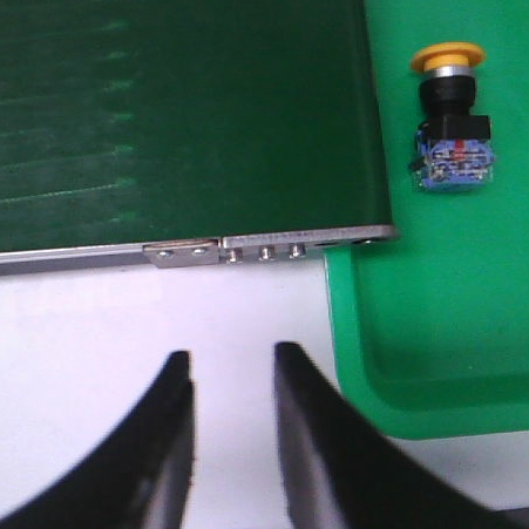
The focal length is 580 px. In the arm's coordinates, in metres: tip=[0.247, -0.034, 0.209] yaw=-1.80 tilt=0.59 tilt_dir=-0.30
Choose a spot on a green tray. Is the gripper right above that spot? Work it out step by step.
Green tray: pixel (472, 320)
Going straight down, the gripper lands at: (225, 377)
Offset right in the picture ≈ 0.133 m
Offset up in the picture ≈ 0.027 m
Picture right, in the arm's axes = (cos(yaw), sin(yaw)) = (cos(-1.80), sin(-1.80)) = (-0.227, -0.974)
Picture up, in the arm's axes = (-sin(yaw), cos(yaw)) = (0.974, -0.227)
Move = offset right * picture right + offset up * picture up = 0.133 * (-0.227, -0.974) + 0.027 * (0.974, -0.227) = (-0.004, -0.136) m
New position = tip + move = (0.247, -0.034) + (-0.004, -0.136) = (0.243, -0.170) m
Distance to move = sqrt((-0.004)^2 + (-0.136)^2) = 0.136 m
Lined up (within 0.02 m)? 0.136 >= 0.02, so no
